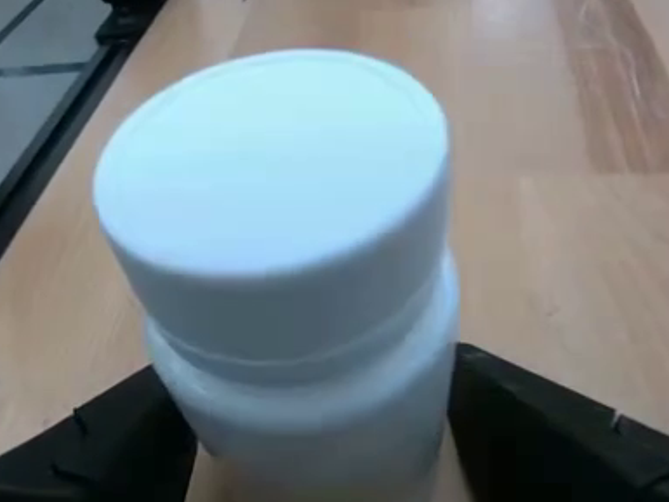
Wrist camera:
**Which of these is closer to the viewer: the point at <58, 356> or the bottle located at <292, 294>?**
bottle located at <292, 294>

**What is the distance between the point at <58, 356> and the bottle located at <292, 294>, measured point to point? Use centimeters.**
8.0

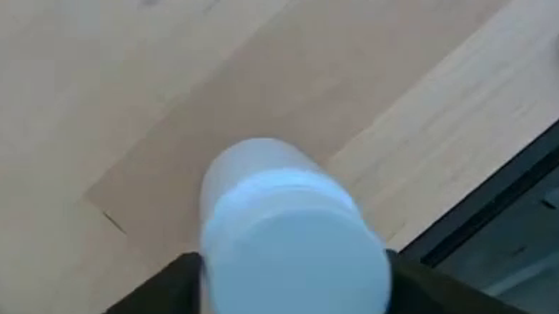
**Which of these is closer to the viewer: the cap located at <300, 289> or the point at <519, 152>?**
cap located at <300, 289>

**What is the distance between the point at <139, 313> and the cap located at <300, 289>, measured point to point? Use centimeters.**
3.4

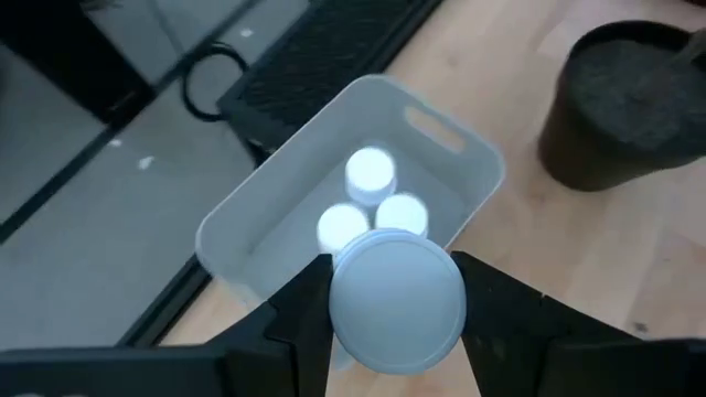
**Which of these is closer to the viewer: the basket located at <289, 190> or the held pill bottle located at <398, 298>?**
held pill bottle

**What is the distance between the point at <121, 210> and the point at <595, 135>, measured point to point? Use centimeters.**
145.7

